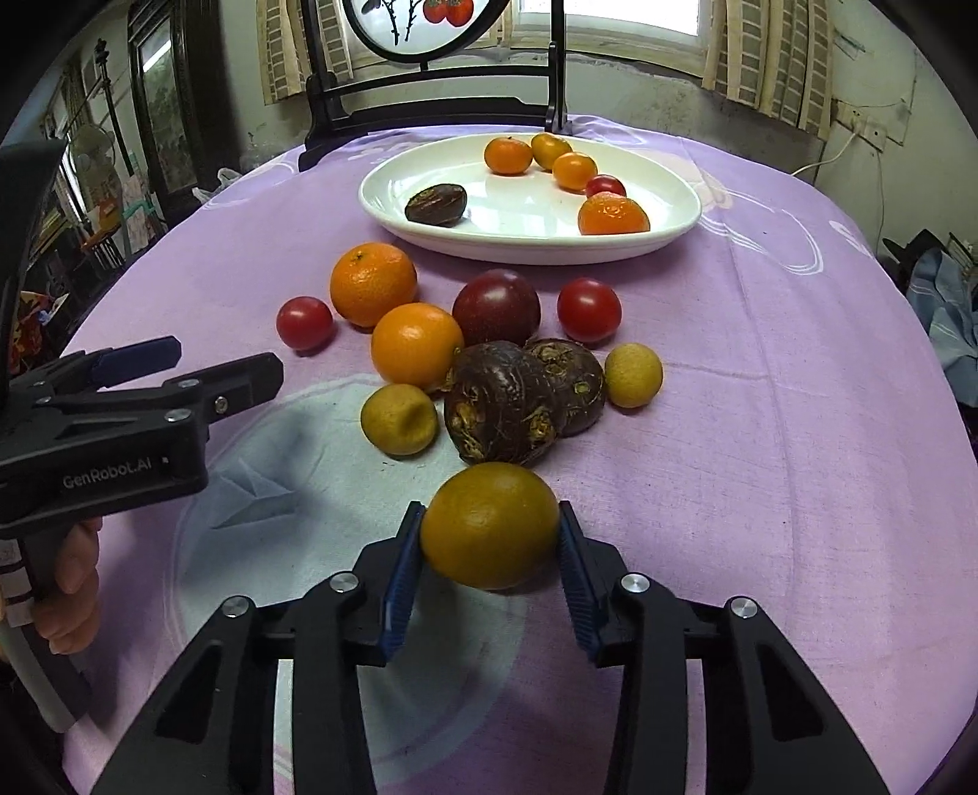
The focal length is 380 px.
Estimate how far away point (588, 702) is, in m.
0.090
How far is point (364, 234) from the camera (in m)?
0.246
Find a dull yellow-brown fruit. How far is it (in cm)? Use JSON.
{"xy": [489, 526], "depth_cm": 9.5}
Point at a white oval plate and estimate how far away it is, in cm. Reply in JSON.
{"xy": [392, 184], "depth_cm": 26.1}
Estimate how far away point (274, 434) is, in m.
0.152
